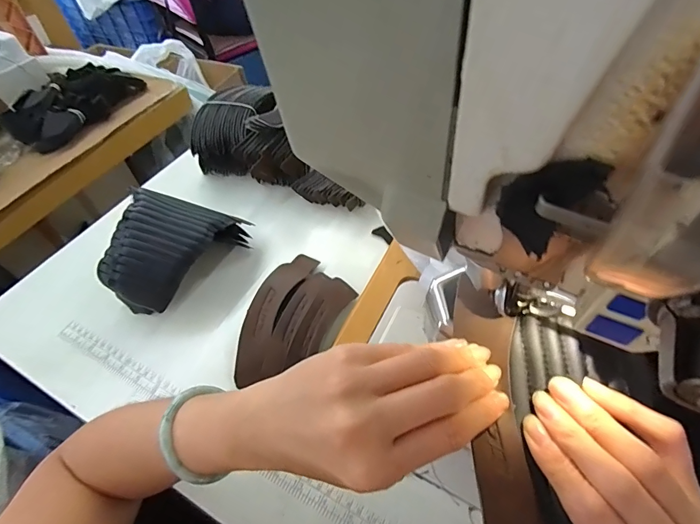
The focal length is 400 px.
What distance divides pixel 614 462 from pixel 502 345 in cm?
7.1

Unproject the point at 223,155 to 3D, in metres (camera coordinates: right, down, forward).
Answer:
(-0.184, -0.154, 0.586)

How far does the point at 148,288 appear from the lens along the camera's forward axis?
0.429m

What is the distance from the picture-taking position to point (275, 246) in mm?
533

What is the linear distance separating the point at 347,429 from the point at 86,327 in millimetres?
430

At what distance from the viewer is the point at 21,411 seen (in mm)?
607

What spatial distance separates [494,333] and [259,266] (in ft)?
1.138

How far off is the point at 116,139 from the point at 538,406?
2.451 ft

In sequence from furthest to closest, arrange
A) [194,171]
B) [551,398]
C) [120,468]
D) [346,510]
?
[194,171] > [346,510] > [120,468] > [551,398]

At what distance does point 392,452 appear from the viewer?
172 mm

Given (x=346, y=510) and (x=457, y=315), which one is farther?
(x=346, y=510)

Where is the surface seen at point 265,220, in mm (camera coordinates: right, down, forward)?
(-118, -58, 562)

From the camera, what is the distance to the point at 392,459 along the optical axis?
0.172 meters

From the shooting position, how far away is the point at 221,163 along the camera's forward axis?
60.2cm

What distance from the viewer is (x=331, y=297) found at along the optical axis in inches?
17.85

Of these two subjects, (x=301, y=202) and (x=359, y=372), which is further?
(x=301, y=202)

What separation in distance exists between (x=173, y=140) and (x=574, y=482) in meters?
0.918

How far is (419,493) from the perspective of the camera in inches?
13.57

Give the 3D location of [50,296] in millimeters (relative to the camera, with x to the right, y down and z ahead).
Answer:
(-370, 42, 497)

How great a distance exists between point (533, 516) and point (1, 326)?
1.908ft

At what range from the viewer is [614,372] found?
214mm

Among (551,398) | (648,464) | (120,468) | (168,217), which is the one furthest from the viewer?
(168,217)

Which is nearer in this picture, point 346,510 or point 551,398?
point 551,398
